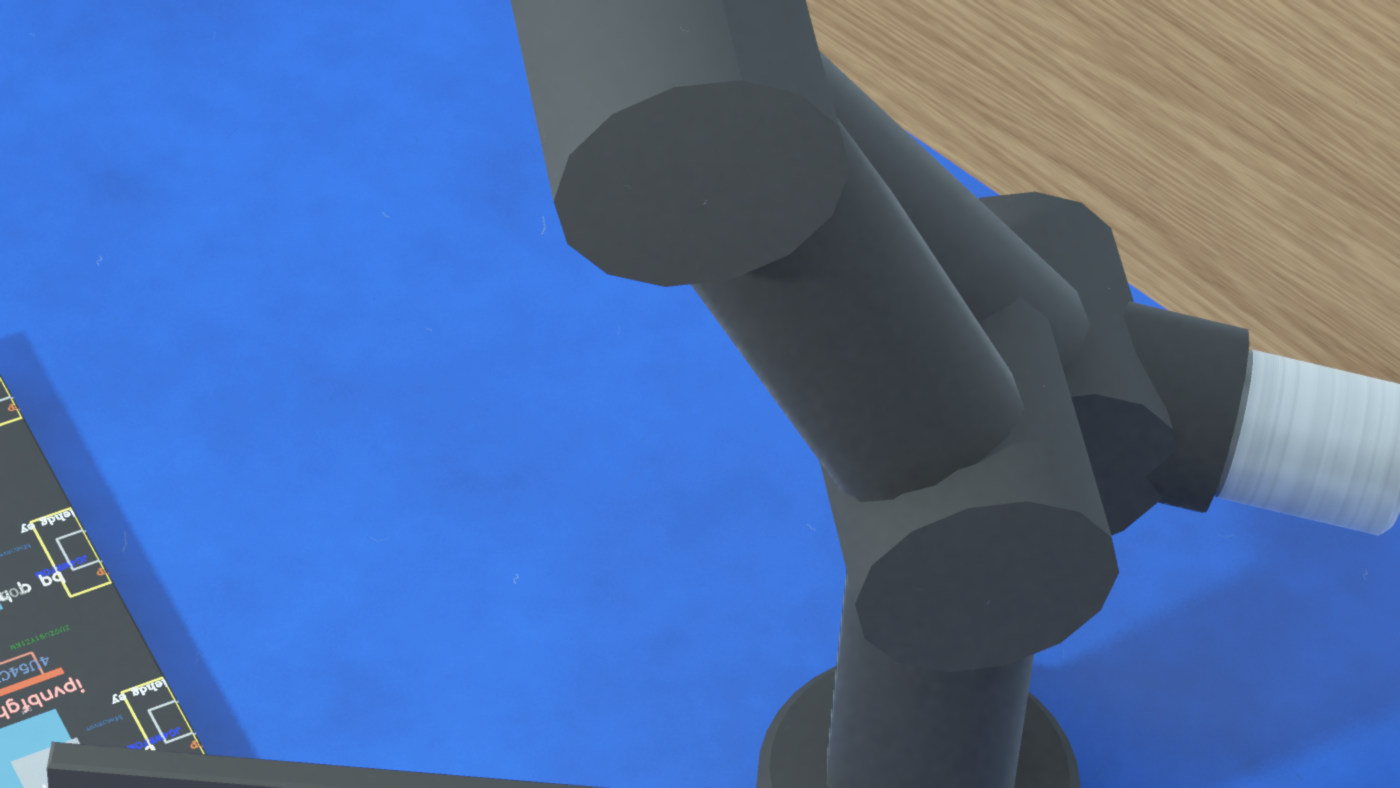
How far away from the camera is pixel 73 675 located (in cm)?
181.4

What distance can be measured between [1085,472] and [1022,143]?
1667 mm

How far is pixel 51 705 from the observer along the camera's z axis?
180.5 centimetres

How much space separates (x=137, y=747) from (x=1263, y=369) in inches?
16.08

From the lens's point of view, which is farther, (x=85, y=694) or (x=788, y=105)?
(x=85, y=694)

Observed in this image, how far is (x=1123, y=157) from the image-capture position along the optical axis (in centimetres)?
329.7

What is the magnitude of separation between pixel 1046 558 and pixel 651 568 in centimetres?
28.5

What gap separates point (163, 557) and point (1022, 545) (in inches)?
15.42

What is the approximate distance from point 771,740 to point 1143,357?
7.41 inches

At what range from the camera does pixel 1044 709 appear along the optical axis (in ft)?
5.963

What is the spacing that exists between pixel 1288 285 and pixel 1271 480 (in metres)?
1.480

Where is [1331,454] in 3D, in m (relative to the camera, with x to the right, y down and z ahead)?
(0.214, 0.020, 1.759)

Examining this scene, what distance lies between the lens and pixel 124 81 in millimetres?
2041

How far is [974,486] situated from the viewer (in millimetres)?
1617

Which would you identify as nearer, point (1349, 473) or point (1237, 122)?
point (1349, 473)

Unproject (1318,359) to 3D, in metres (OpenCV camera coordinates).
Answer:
(0.380, -0.021, 3.193)

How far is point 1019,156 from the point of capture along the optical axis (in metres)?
3.293

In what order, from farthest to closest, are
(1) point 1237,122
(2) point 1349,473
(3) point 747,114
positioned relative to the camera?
(1) point 1237,122 > (2) point 1349,473 > (3) point 747,114

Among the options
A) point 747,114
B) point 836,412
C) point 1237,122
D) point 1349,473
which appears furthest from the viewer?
point 1237,122

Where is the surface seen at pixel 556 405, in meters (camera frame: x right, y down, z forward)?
(-0.054, 0.004, 1.942)

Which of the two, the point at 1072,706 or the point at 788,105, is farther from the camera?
the point at 1072,706

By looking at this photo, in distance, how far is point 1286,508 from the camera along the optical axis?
1.776 metres

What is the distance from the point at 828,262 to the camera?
153.6 cm
